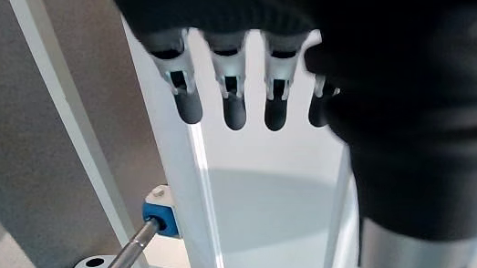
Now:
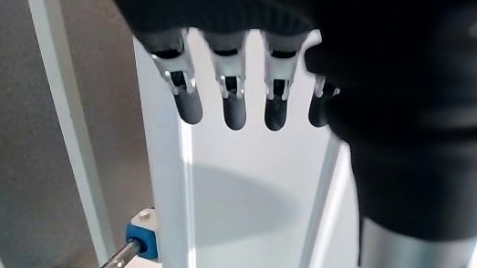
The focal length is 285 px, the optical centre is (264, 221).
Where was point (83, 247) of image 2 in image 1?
[105, 234]
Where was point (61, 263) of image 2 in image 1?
[86, 252]
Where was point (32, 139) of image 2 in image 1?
[33, 130]
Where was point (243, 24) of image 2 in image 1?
on the gripper
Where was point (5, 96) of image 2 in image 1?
out of view
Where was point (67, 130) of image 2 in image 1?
[64, 116]
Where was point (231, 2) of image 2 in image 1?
on the gripper
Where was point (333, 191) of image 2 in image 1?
hidden
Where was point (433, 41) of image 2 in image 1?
on the gripper
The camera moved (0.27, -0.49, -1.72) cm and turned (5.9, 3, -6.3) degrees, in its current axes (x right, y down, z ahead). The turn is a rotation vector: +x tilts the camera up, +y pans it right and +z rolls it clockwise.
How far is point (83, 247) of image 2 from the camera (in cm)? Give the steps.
Match in image 1: (105, 234)
Lens distortion: small
Corrected for the turn = (105, 234) rotated by (-5.9, -3, 6.3) degrees = (81, 245)
Shift in x = 81 − 83 = -2 px, too small to triangulate
Depth by eye ≈ 66.7 cm
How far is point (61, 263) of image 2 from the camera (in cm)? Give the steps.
Match in image 1: (86, 252)
Lens distortion: small
Corrected for the turn = (86, 252) rotated by (-5.9, -3, 6.3) degrees = (58, 262)
Shift in x = 58 − 61 = -3 px, too small to triangulate
Depth by eye ≈ 63.0 cm
